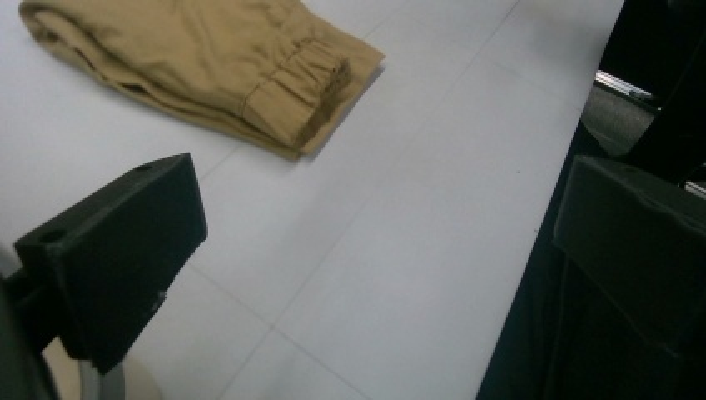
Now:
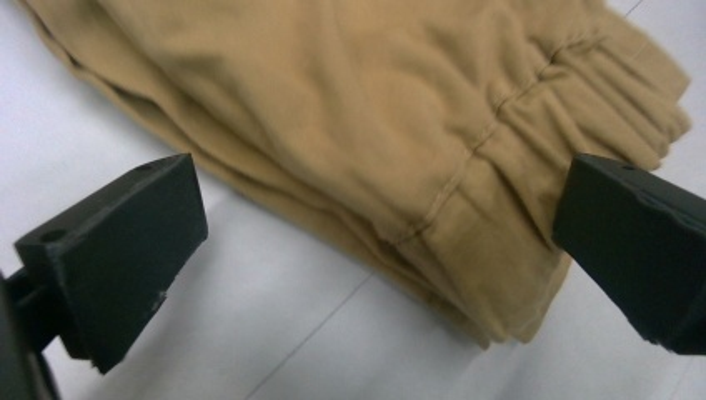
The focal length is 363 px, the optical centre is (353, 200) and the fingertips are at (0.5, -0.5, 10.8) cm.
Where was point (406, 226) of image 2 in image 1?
[240, 101]
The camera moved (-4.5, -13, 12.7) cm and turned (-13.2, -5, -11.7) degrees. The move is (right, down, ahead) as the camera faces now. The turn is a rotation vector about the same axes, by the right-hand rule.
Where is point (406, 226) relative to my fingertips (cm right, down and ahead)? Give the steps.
Same point in image 1: (240, 101)
Lens distortion: small
Corrected for the turn = (240, 101) rotated by (13.2, 5, 11.7) degrees = (297, -13)
Disparity in y = -13 - 226 = -239 px
Pixels from centre = -13 - 200 = -213 px
Depth = (focal length · move down - pixels from centre · move ahead) / disparity = (363 · (-13) - (-213) · 12.7) / (-239) = (-4719 - (-2705.1)) / (-239) = -2013.9 / (-239) = 8.4 cm
Right of the camera = (x - centre x) · depth / focal length = (406 - 353) · 8.4 / 363 = 1.2 cm
Down from the camera = (y - centre y) · depth / focal length = (226 - 200) · 8.4 / 363 = 0.6 cm
Offset = (right, down, depth) - fingertips = (1.2, 0.6, 8.4) - (0.5, -0.5, 10.8) = (0.7, 1.1, -2.4) cm
If I closed now, would that point be between the fingertips? maybe
